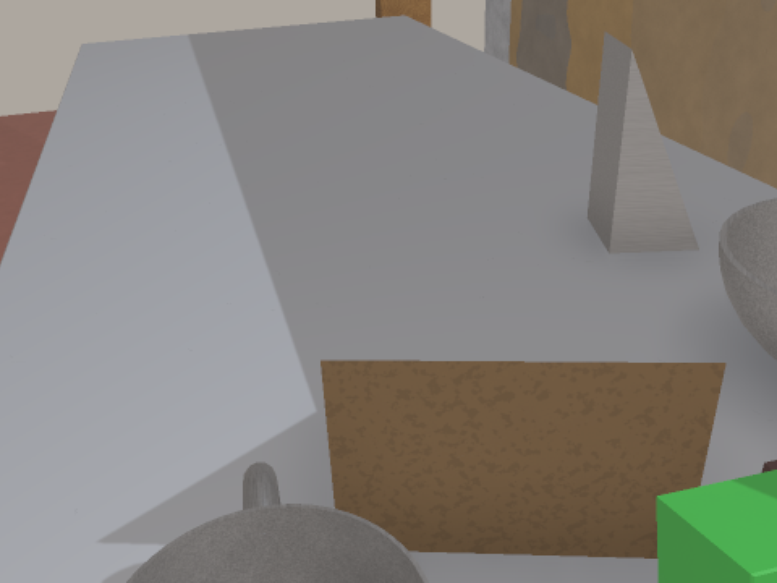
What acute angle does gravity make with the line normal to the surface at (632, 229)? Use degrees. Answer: 90
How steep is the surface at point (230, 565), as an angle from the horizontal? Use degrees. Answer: 87
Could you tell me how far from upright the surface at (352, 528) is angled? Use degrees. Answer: 3
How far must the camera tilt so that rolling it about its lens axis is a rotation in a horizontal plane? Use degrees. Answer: 61
